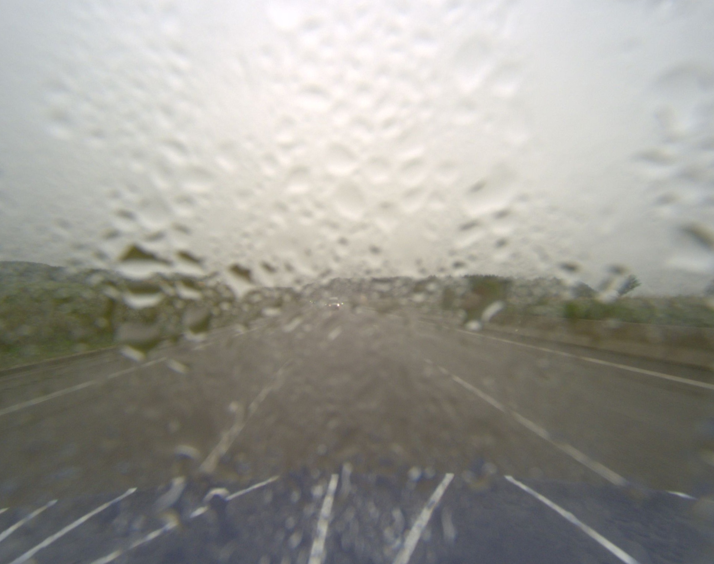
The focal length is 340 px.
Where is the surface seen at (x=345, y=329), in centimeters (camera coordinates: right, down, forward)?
(-78, 283, 2001)

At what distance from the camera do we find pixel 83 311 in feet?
52.5

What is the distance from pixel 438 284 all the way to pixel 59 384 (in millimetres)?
8833

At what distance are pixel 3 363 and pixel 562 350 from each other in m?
17.5

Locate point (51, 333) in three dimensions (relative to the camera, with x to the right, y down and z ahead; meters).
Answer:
(-12.68, 2.11, 13.07)

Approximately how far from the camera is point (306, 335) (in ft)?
55.4

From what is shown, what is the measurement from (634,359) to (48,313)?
2075 centimetres

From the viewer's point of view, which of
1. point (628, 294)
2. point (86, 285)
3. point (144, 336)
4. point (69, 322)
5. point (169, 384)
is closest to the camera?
point (169, 384)

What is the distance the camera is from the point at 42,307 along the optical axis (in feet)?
46.4

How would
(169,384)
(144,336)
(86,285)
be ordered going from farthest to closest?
(86,285) > (144,336) > (169,384)

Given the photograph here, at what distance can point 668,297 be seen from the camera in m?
31.7

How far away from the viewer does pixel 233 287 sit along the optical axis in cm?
5421

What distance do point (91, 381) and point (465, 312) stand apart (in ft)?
58.4

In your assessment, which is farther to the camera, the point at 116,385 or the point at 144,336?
the point at 144,336

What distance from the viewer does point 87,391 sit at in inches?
255

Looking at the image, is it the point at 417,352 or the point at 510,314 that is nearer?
the point at 417,352

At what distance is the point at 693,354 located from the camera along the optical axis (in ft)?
23.8

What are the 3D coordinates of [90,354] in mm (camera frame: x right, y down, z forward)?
(-9441, 2559, 11205)

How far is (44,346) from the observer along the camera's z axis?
1225 cm

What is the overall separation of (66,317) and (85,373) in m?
8.96

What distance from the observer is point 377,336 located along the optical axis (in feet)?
50.5

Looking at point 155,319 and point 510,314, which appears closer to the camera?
point 510,314

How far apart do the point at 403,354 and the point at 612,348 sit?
5.36 meters
